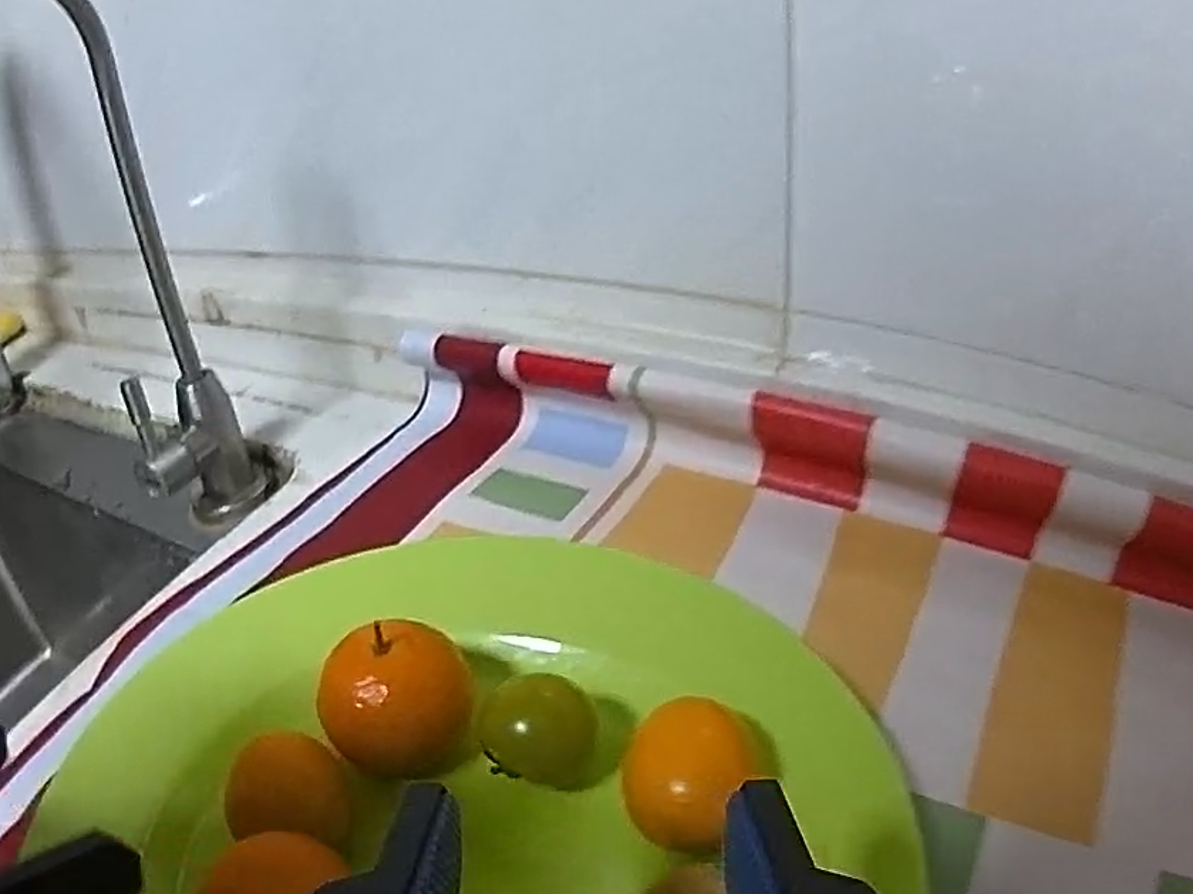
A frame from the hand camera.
camera depth of the dark green tomato at [535, 724] ... 21.0 centimeters
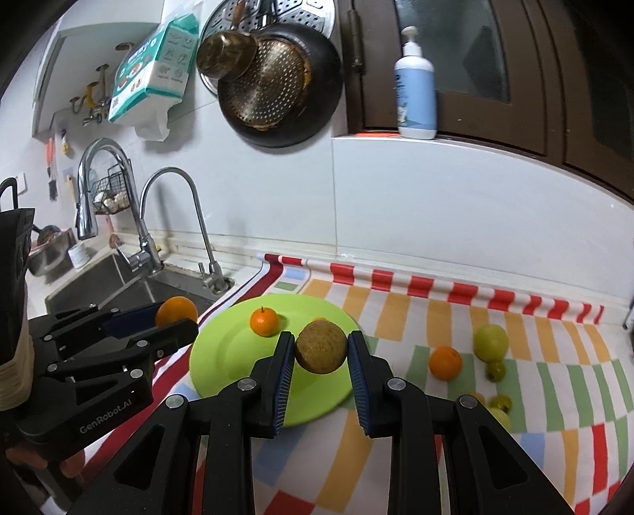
camera depth of the large green fruit at [489, 338] ... 24.3 centimeters
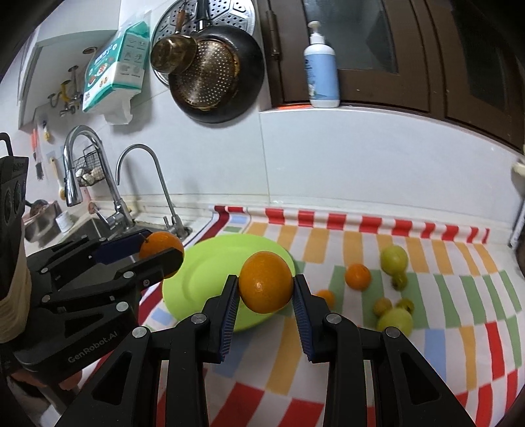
camera depth of the green plate ... 37.5 centimeters
